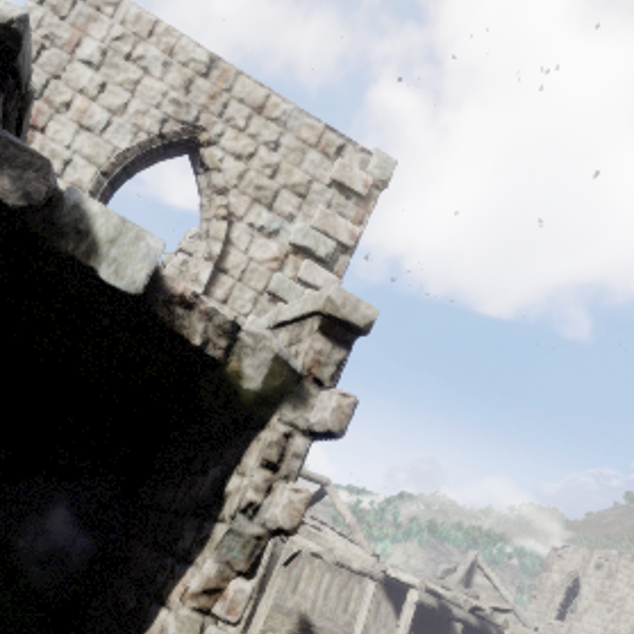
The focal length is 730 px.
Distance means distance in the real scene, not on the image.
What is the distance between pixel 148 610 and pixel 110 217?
138 inches

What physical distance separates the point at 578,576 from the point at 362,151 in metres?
36.4

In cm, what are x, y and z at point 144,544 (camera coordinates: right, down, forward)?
(-186, 245, 741)

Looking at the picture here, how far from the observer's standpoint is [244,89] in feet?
38.9

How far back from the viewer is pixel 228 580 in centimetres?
563

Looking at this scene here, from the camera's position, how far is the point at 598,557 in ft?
133

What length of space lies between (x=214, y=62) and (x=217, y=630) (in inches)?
352

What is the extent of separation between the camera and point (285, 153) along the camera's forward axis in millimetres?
11944

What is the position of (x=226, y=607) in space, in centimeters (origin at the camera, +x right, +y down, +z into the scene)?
(-72, 232, 552)

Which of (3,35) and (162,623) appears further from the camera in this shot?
(162,623)

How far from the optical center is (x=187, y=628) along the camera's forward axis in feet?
17.8

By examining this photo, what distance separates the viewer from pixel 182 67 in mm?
11498

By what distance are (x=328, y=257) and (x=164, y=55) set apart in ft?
12.7

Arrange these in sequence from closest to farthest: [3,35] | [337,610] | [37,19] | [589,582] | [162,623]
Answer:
1. [3,35]
2. [162,623]
3. [37,19]
4. [337,610]
5. [589,582]

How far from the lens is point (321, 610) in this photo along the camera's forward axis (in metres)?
25.9

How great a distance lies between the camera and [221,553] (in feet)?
18.3

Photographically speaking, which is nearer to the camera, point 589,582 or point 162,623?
point 162,623

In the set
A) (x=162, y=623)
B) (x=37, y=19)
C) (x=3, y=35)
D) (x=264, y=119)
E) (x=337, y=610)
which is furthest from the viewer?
(x=337, y=610)

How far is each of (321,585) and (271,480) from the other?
22.2 metres

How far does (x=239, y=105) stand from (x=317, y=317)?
6468 mm

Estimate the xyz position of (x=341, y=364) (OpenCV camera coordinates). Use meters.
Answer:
(0.16, 0.42, 6.23)

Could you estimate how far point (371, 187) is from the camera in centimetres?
1248
